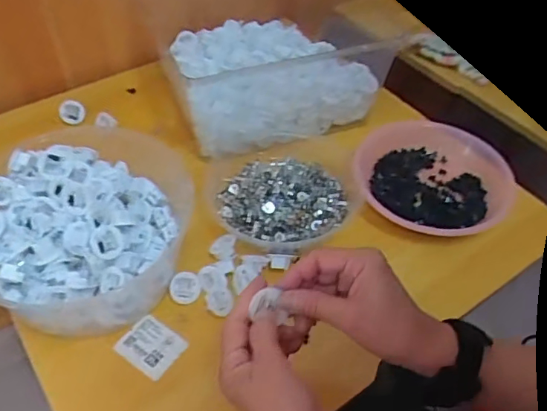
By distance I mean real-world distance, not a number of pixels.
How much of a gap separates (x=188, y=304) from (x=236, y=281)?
2.24 inches

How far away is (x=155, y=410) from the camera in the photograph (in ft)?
1.53

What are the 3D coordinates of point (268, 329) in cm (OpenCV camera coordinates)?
(-0.4, 9.5, 40.6)

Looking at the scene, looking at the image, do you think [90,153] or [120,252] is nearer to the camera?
[120,252]

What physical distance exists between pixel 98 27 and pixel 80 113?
0.25 metres

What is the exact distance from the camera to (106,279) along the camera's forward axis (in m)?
0.53

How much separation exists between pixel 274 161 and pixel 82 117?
293 millimetres

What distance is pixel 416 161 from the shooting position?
713 millimetres

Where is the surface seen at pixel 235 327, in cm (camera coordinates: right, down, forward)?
(-3.0, 9.5, 41.5)

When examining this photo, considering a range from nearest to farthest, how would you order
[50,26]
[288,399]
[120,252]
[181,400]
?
[288,399] < [181,400] < [120,252] < [50,26]

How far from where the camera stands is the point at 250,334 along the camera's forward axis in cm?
41.0

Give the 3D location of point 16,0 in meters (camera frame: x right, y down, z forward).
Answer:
(-0.349, -0.278, 0.719)

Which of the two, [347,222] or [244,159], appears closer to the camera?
[347,222]

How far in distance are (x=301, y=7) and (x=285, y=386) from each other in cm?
80.4

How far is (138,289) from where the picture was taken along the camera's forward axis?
21.11 inches

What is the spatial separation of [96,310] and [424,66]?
0.66m

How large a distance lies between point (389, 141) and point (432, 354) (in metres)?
0.37

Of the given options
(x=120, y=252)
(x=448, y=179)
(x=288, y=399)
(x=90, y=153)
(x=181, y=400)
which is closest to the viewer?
(x=288, y=399)

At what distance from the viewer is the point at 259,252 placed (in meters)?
0.60

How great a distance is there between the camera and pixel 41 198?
0.54 m

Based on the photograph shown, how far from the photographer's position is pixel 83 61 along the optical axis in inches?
41.54

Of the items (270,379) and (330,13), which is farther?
(330,13)

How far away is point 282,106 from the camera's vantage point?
69.9 cm
